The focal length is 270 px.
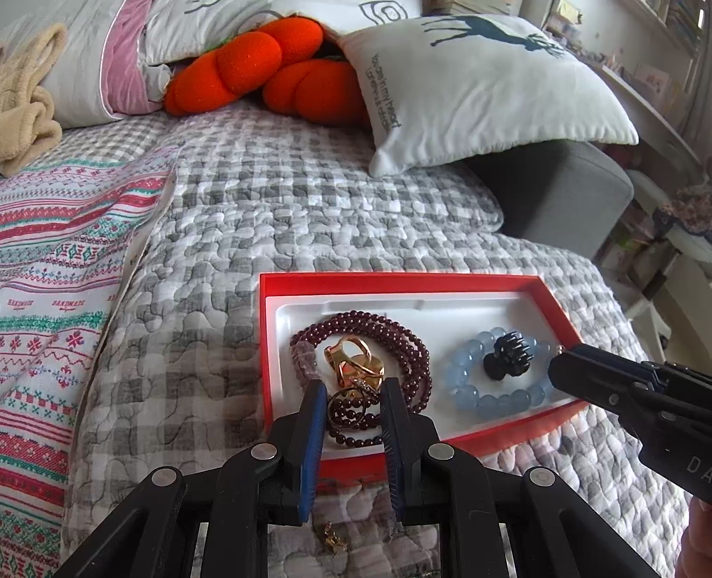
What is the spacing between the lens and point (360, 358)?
0.487ft

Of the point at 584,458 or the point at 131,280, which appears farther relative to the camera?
the point at 131,280

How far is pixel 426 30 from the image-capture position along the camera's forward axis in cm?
37.0

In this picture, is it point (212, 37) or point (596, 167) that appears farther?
point (212, 37)

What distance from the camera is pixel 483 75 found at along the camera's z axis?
0.325m

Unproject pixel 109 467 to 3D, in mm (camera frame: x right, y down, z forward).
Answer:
(-132, 89, 120)

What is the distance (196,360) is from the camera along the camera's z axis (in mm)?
175

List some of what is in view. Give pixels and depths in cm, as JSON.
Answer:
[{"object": "gold trinket", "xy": [334, 540], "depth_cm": 12.2}]

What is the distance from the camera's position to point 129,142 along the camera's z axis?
45.4 centimetres

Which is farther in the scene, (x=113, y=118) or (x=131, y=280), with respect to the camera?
(x=113, y=118)

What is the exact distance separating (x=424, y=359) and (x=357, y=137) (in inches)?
18.44

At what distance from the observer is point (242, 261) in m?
0.234

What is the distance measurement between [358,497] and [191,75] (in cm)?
68.0

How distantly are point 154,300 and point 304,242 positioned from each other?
127 mm

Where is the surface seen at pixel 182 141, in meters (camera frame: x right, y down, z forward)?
(-0.262, -0.237, 0.404)

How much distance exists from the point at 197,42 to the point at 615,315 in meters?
0.888

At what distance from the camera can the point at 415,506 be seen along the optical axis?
2.53 inches

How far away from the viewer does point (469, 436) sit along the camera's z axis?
0.116 metres
